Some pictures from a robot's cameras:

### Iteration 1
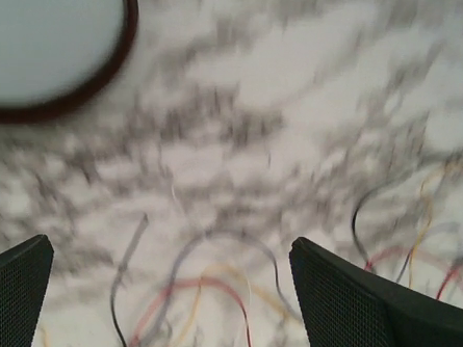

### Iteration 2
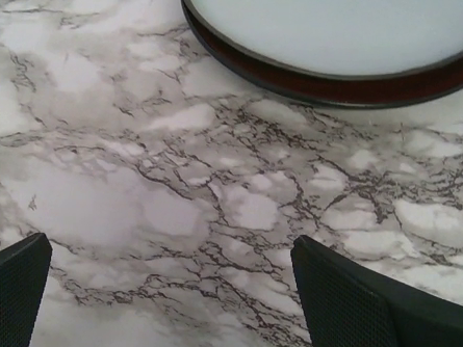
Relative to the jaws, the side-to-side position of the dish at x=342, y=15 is four inches to the right.
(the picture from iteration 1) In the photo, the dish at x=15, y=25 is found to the left of the gripper.
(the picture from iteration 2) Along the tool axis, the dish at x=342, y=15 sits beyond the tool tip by six inches.
